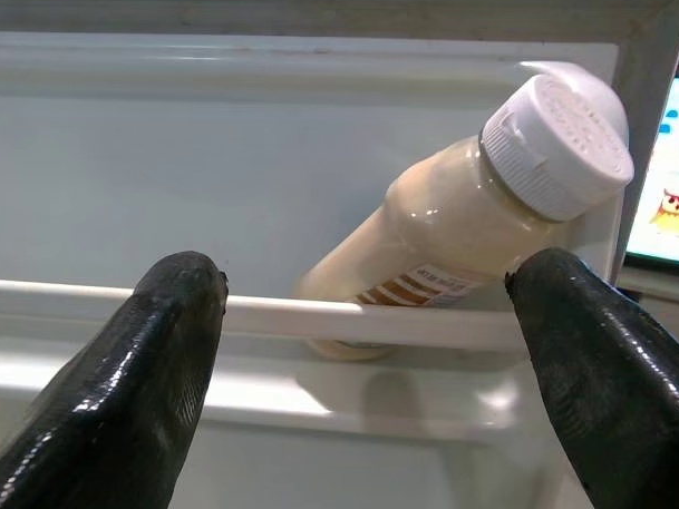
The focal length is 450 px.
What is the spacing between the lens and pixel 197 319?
8.1 centimetres

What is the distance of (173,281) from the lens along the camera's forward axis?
80 mm

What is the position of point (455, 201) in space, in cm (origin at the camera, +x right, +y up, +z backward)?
(2.9, 1.4, -11.4)

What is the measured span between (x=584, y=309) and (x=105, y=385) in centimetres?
7.4

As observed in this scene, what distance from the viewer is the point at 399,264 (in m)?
0.135

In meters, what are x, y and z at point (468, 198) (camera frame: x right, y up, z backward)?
(0.032, 0.014, -0.111)

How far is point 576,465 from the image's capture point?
0.242 ft

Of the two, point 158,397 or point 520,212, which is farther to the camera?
point 520,212

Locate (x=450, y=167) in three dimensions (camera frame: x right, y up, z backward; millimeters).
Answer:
(29, 23, -116)

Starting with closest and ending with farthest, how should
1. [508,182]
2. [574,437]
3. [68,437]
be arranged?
1. [68,437]
2. [574,437]
3. [508,182]

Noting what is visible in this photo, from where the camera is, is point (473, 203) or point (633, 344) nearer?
point (633, 344)

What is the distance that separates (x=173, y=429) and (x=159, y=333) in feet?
0.050

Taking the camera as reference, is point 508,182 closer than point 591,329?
No

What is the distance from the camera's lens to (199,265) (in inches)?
3.54

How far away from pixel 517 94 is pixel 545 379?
0.206ft

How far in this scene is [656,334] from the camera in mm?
67

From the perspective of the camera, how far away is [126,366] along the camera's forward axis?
0.200ft

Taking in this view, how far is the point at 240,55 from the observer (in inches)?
6.28

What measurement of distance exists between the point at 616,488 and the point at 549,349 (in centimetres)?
2.5

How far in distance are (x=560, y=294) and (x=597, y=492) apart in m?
0.032

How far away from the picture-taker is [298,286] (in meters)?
0.174

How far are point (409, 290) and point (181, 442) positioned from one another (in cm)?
8.5

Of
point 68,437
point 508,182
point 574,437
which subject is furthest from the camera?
point 508,182
